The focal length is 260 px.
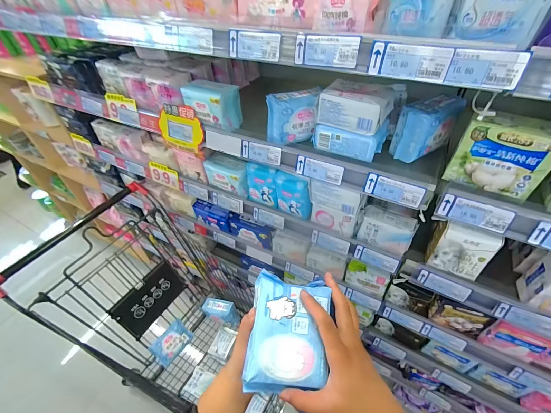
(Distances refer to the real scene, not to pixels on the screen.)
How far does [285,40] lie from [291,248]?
0.544m

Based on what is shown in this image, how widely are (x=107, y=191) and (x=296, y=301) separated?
1.163 meters

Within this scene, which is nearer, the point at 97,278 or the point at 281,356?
the point at 281,356

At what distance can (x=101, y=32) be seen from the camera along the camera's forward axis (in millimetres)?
572

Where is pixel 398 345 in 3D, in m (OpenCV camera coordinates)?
(0.384, 0.434, 0.825)

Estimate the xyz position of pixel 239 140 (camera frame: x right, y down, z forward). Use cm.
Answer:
(-7.7, -14.2, 57.2)

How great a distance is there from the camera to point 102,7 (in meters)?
0.542

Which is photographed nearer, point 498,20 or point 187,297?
point 498,20

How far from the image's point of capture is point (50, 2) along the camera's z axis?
605 millimetres

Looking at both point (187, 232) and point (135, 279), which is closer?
point (135, 279)

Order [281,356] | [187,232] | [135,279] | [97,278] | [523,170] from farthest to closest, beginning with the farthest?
[187,232] > [135,279] > [97,278] > [523,170] > [281,356]

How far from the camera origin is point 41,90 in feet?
2.893

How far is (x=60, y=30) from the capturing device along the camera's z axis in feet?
2.088

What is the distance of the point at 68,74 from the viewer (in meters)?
0.760

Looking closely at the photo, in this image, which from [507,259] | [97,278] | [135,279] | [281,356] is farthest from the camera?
[135,279]

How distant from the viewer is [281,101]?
1.614 feet

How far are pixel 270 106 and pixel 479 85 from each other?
317 mm

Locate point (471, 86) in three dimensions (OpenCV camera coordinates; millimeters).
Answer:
(234, -143, 316)

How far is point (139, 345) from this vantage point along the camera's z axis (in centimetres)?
92.4

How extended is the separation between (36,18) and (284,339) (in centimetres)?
92.5

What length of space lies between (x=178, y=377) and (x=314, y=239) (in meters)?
0.734

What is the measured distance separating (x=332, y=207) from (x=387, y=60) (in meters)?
0.297

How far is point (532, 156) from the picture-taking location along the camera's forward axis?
0.367 m
